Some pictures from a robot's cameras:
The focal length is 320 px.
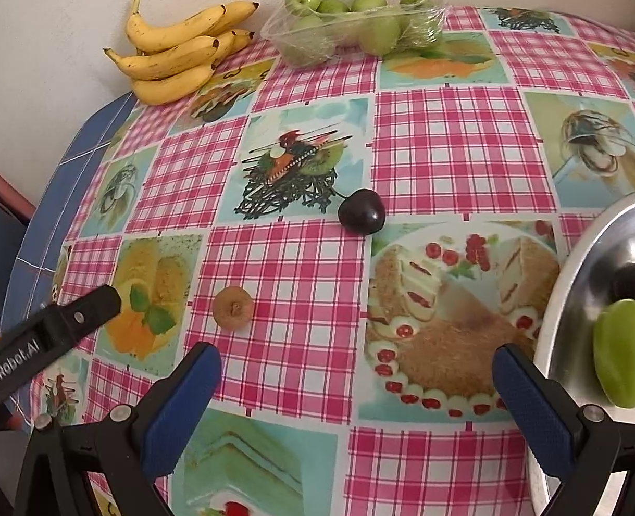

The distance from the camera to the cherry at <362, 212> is 17.7 cm.
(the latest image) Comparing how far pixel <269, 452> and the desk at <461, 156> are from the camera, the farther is the desk at <461, 156>.
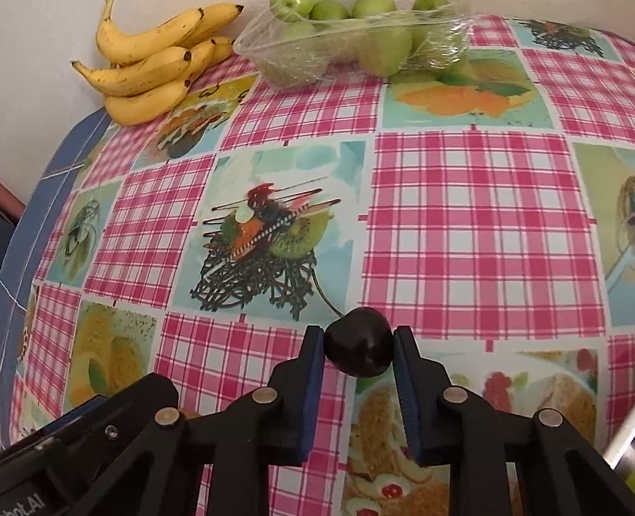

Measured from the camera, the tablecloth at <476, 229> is 14.0 cm away.
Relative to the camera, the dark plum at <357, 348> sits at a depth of 11.0 cm.
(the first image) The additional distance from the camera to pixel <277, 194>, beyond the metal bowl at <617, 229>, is 11.6 cm.
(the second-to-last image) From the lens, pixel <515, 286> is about 14.6 cm away.
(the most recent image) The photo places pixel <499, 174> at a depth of 14.7 cm.
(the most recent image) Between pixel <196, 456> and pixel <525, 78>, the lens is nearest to pixel <196, 456>.
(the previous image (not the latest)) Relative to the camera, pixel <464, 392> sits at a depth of 13.5 cm.
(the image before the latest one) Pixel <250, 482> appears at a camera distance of 14.9 cm.
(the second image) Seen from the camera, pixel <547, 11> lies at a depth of 18.8 cm.
